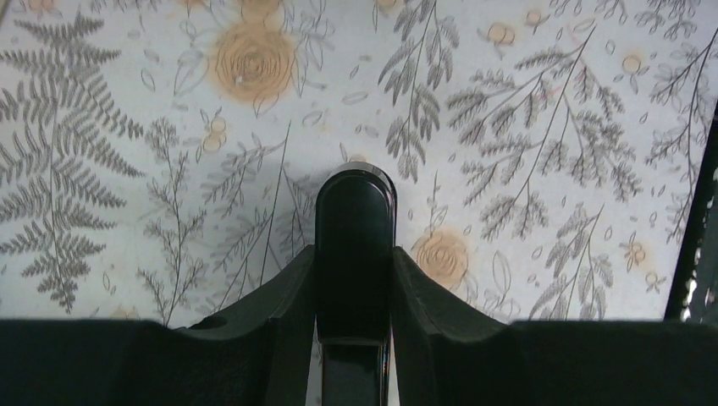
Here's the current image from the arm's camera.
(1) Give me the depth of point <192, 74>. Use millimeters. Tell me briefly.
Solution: The range from the camera to point <192, 74> is 191mm.
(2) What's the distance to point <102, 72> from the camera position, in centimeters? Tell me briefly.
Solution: The distance from the camera to point <102, 72> is 19.3cm.
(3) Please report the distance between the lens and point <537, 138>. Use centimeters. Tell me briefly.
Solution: Looking through the camera, point <537, 138> is about 18.4cm away.
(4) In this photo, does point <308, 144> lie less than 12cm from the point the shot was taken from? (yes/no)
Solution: No.
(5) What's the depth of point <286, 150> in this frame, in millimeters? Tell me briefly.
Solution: In this image, the depth of point <286, 150> is roughly 188mm.
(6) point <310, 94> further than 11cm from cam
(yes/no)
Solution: Yes.
